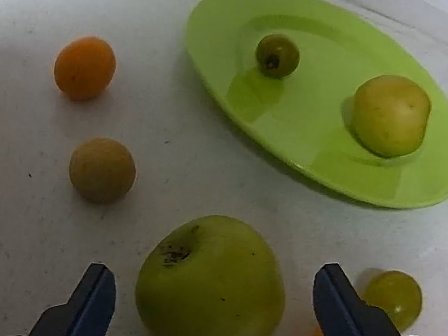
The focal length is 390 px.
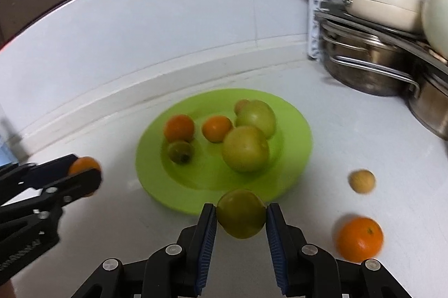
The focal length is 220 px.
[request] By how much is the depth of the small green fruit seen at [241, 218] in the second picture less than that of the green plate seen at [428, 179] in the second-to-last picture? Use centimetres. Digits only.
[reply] 10.1
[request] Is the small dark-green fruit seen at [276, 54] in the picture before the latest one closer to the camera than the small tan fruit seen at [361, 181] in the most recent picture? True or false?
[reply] False.
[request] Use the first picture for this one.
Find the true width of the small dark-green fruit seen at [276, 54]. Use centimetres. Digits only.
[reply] 2.8
